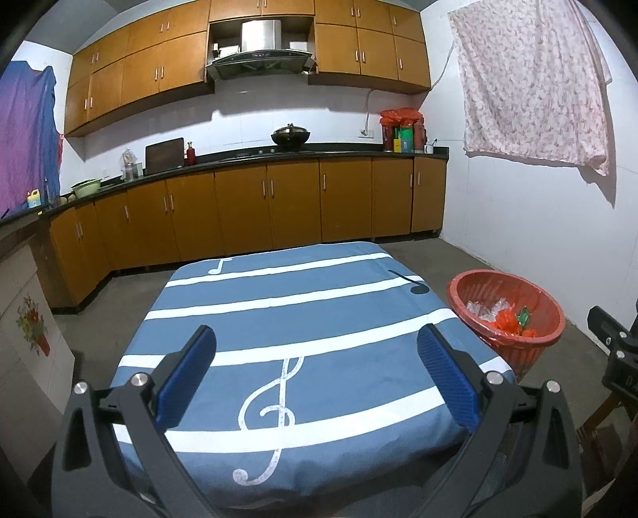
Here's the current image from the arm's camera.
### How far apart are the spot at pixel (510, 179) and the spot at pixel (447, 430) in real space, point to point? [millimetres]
1710 millimetres

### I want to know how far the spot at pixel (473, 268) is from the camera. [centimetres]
154.8 centimetres

